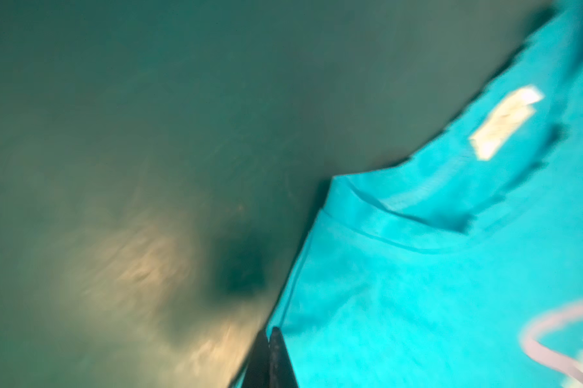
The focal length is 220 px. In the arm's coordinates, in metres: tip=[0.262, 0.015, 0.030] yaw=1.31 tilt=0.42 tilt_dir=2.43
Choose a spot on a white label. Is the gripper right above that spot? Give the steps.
White label: pixel (510, 113)
Going straight down, the gripper lands at: (260, 295)
Offset right in the image ≈ 0.151 m
Offset up in the image ≈ 0.095 m
Image right, in the arm's axes = (cos(yaw), sin(yaw)) = (cos(1.31), sin(1.31)) = (0.258, 0.966)
Image up, in the arm's axes = (-sin(yaw), cos(yaw)) = (-0.966, 0.258)
Move = offset right × image right + offset up × image up = 0.151 × (0.258, 0.966) + 0.095 × (-0.966, 0.258) = (-0.053, 0.170) m
Goal = tip + move = (0.262, 0.015) + (-0.053, 0.170) = (0.209, 0.185) m
Distance to move = √((-0.053)² + 0.170²) = 0.178 m
Lined up (within 0.02 m)? 0.178 ≥ 0.02, so no
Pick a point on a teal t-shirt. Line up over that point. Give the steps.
Teal t-shirt: pixel (432, 293)
Going straight down, the gripper lands at: (260, 295)
Offset right in the image ≈ 0.107 m
Offset up in the image ≈ -0.008 m
Image right, in the arm's axes = (cos(yaw), sin(yaw)) = (cos(1.31), sin(1.31)) = (0.258, 0.966)
Image up, in the arm's axes = (-sin(yaw), cos(yaw)) = (-0.966, 0.258)
Move = offset right × image right + offset up × image up = 0.107 × (0.258, 0.966) + (-0.008) × (-0.966, 0.258) = (0.035, 0.101) m
Goal = tip + move = (0.262, 0.015) + (0.035, 0.101) = (0.297, 0.116) m
Distance to move = √(0.035² + 0.101²) = 0.107 m
Lined up before the move (within 0.02 m)? 0.107 ≥ 0.02, so no
